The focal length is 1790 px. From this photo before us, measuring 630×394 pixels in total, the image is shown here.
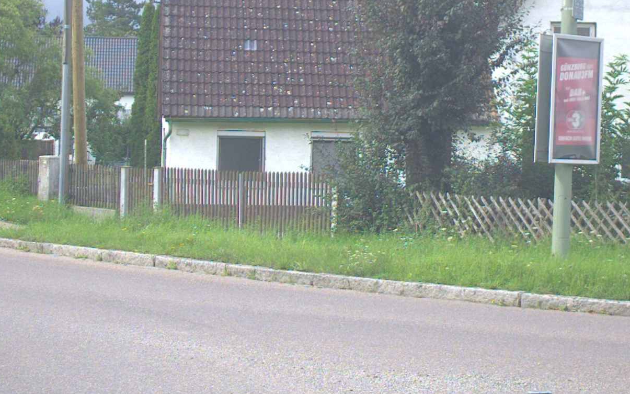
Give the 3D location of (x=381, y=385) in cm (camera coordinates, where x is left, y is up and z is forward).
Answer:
(-39, -111, 1061)

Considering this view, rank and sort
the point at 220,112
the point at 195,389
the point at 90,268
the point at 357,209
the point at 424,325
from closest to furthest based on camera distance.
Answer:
the point at 195,389, the point at 424,325, the point at 90,268, the point at 357,209, the point at 220,112

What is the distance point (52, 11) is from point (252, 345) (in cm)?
5835

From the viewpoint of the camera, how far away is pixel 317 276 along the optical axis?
17434 millimetres

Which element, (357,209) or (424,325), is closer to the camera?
(424,325)

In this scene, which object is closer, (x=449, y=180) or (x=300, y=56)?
(x=449, y=180)

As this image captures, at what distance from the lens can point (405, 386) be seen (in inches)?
416

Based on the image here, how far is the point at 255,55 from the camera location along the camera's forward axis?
40.2 meters

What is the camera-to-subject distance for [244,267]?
1829cm

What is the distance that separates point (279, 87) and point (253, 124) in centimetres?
100

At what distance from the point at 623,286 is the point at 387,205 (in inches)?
439

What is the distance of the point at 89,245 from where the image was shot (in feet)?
68.4

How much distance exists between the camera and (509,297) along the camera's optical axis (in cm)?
1578

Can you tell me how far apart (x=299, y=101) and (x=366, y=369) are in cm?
2809

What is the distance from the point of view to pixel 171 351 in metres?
12.3

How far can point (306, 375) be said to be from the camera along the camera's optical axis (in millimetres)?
11086

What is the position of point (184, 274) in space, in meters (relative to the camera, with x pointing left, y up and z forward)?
(1.33, -0.79, 18.38)

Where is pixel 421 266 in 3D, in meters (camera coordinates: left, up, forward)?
(-1.02, -0.65, 17.14)

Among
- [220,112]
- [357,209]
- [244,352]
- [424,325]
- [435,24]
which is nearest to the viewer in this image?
[244,352]

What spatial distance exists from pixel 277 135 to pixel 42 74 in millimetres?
29639

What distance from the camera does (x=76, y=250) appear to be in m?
21.1

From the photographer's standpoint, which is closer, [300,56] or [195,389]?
[195,389]

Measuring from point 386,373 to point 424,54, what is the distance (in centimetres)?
1421
